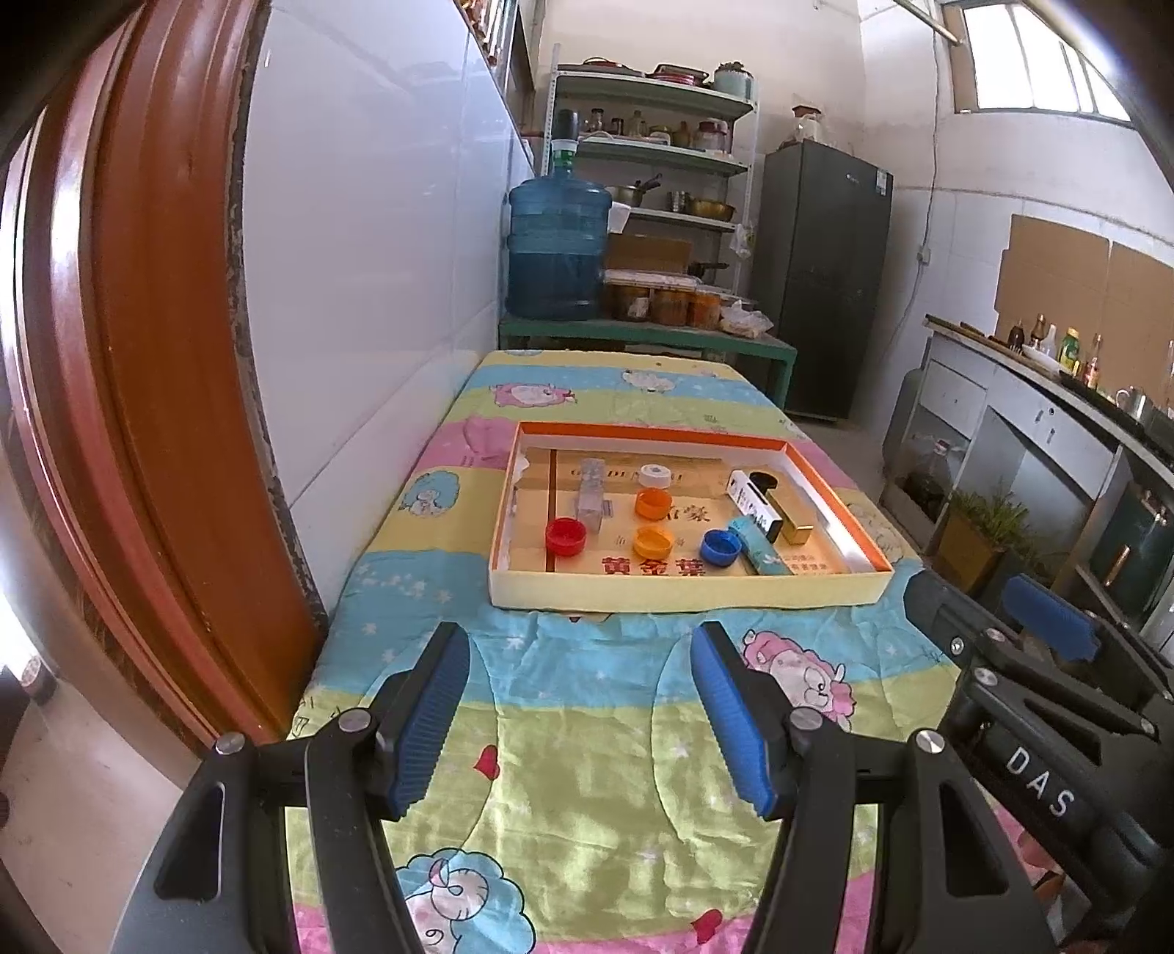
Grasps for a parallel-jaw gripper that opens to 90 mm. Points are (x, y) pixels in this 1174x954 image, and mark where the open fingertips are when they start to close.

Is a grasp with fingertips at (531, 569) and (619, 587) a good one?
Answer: No

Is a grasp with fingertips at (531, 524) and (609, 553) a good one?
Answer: Yes

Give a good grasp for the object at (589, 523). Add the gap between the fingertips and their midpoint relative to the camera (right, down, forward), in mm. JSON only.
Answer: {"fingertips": [[562, 508], [615, 520]], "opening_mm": 45, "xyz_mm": [6, 1, 367]}

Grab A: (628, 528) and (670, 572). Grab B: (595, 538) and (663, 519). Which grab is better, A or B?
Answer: A

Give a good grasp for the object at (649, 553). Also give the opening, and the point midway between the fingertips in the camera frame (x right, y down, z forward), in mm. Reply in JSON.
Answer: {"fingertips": [[618, 541], [685, 555]], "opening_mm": 52, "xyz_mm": [54, 27, 342]}

